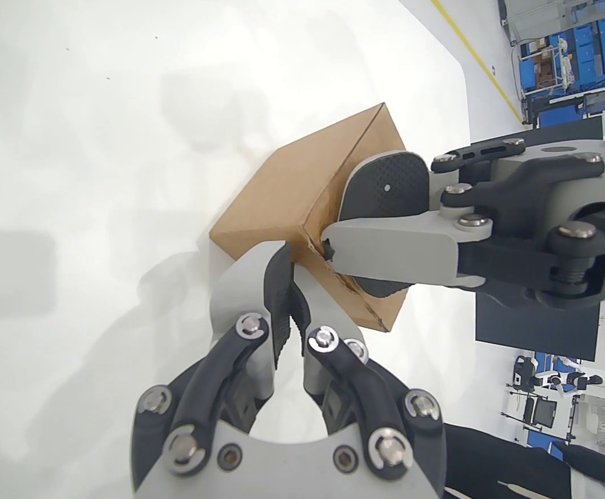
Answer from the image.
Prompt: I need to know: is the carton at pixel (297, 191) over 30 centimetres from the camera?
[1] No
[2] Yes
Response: [1]

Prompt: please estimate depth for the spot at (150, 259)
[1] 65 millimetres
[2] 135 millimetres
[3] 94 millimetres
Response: [2]

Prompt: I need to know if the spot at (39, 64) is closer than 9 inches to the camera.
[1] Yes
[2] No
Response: [1]

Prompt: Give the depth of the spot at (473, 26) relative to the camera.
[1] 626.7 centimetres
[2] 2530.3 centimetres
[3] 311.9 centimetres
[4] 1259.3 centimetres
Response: [3]

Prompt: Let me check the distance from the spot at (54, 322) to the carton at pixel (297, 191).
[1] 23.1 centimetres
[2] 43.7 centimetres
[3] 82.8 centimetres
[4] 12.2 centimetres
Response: [4]

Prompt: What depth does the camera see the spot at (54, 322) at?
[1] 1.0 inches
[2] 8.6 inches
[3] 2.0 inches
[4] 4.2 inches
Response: [4]

